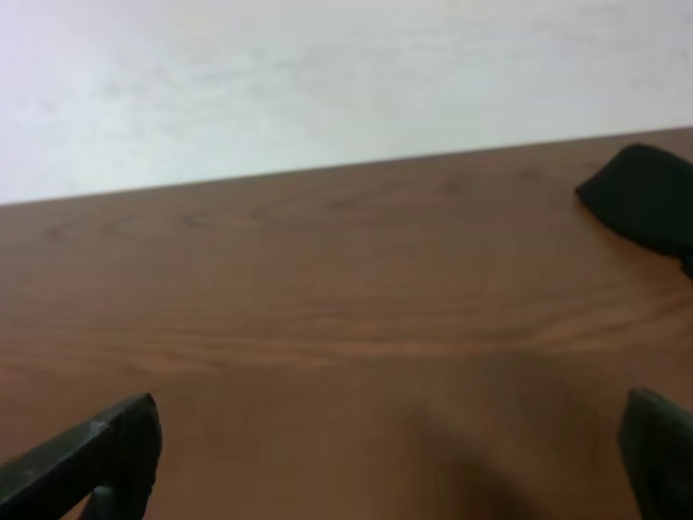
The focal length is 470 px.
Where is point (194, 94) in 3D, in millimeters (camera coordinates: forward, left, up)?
(610, 192, 210)

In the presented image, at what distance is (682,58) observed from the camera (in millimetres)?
485

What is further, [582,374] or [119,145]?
[119,145]

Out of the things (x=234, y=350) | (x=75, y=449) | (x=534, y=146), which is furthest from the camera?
(x=534, y=146)

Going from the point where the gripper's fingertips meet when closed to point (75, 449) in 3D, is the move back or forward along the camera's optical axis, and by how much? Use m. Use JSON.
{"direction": "back", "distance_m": 0.020}

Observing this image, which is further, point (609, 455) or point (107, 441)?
point (609, 455)

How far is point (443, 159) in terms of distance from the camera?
1.950 feet

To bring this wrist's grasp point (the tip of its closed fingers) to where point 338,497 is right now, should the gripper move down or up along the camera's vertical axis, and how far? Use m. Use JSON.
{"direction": "down", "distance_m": 0.108}

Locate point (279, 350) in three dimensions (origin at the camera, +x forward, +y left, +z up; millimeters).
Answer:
(389, 54, -74)

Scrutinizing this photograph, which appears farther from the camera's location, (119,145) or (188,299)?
(119,145)

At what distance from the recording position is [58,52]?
0.61m

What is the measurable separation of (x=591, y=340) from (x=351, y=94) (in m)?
0.40

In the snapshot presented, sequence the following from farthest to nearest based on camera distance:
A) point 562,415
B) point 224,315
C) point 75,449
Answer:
point 224,315 > point 562,415 > point 75,449

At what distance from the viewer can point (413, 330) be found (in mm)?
375

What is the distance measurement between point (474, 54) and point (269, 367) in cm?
40.6

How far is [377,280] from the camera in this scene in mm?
432

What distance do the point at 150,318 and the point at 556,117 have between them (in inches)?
19.79

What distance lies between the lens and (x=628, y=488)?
0.25 metres

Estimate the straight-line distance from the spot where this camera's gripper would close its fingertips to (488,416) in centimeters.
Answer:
23.4

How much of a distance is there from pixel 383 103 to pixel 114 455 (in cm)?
54.5

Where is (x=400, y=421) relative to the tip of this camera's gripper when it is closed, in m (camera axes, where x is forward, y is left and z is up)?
(0.218, -0.029, -0.074)

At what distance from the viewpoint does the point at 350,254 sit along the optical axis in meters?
0.47

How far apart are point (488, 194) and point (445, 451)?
1.006ft

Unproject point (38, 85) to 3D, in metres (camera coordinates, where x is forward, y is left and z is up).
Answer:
(0.640, 0.400, 0.227)

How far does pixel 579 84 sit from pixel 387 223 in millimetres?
280

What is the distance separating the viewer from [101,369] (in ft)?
1.37

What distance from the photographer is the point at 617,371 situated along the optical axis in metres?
0.30
